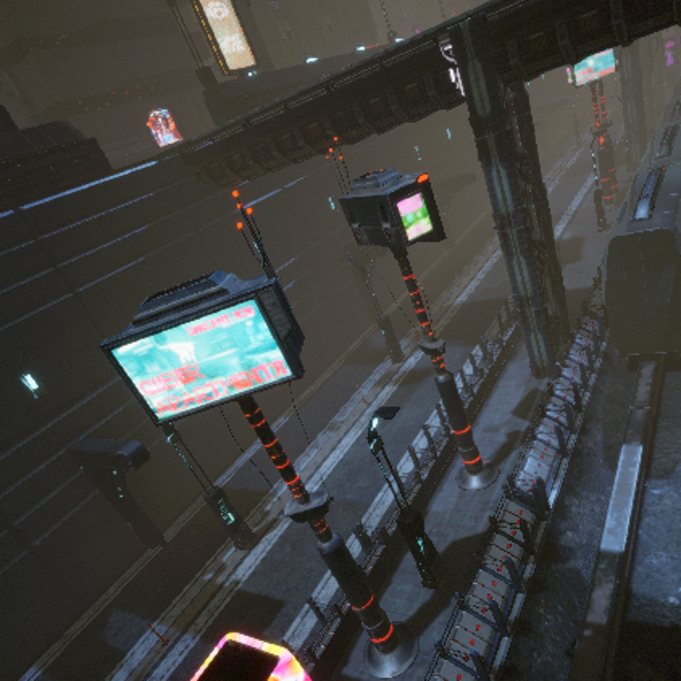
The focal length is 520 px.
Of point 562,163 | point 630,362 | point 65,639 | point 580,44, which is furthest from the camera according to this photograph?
point 562,163

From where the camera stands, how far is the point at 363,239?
45.7 ft

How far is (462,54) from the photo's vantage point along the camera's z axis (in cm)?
1590

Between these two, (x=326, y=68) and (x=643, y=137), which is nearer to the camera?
(x=326, y=68)

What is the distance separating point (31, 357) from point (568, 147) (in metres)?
58.6

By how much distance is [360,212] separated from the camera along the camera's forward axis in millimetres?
13244

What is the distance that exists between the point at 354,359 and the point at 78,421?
13.9 meters

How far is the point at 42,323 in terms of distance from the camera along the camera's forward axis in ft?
60.6

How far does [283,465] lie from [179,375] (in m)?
2.55

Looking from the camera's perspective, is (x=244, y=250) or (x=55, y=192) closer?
(x=55, y=192)

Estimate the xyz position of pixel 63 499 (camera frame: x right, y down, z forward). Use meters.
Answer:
(-9.11, 5.44, 18.11)

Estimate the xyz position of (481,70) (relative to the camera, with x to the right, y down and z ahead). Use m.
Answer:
(4.22, -7.77, 15.76)

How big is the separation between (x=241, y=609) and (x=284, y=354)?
10.7 metres

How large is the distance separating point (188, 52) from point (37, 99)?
10273 mm

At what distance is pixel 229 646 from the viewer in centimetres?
840

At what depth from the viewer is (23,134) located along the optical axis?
65.3 feet

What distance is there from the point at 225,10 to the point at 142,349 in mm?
29611

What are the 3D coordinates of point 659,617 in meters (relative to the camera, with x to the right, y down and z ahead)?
(7.51, 6.53, 10.61)

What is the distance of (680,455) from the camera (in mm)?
14606

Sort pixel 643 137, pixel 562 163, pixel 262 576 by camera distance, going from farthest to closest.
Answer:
pixel 562 163, pixel 643 137, pixel 262 576

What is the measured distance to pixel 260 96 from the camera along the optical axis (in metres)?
28.0

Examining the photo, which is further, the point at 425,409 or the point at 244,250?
the point at 244,250

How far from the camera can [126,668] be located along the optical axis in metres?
14.9
